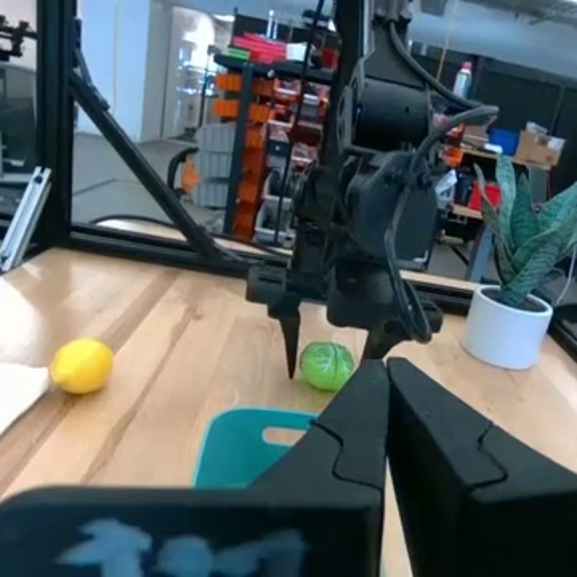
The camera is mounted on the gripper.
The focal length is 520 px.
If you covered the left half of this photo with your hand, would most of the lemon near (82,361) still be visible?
No.
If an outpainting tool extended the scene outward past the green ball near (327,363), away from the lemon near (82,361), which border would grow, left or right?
Right.
